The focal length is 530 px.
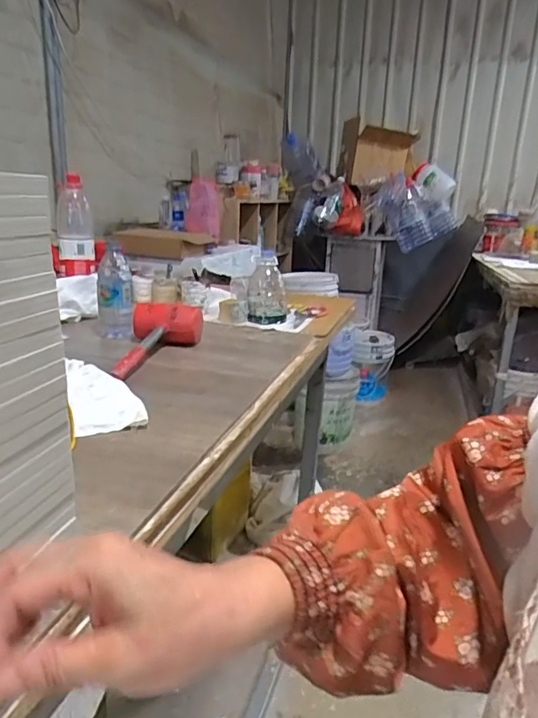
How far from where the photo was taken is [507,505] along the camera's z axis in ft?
0.926

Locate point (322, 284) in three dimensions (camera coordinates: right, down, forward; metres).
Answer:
(0.263, -0.364, 2.586)

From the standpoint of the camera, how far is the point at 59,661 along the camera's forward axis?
216mm

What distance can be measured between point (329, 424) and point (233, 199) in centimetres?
124.2

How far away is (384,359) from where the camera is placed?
2.864 metres

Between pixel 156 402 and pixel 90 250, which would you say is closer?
pixel 156 402

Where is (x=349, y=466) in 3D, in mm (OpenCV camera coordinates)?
(358, 476, 2332)

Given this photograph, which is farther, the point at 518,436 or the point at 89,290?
the point at 89,290

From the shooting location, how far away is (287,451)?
2.446 metres

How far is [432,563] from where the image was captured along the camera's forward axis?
0.302 metres

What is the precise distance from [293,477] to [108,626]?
63.64 inches

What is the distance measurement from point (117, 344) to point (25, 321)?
2.322ft

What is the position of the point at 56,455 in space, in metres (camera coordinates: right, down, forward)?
(-0.154, 0.070, 0.381)

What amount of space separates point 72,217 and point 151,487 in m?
1.000

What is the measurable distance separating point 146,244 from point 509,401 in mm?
1741

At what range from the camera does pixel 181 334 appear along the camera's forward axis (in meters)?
1.019

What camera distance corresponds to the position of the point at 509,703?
18.7 centimetres

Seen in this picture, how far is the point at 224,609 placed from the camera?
24.0 cm

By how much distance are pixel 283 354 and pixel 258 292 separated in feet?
0.890

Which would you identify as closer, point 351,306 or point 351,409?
point 351,306

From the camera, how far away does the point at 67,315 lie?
3.753 ft

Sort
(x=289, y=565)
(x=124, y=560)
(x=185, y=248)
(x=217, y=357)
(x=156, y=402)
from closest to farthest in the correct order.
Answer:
(x=124, y=560), (x=289, y=565), (x=156, y=402), (x=217, y=357), (x=185, y=248)

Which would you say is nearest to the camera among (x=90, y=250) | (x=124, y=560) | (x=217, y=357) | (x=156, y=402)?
(x=124, y=560)
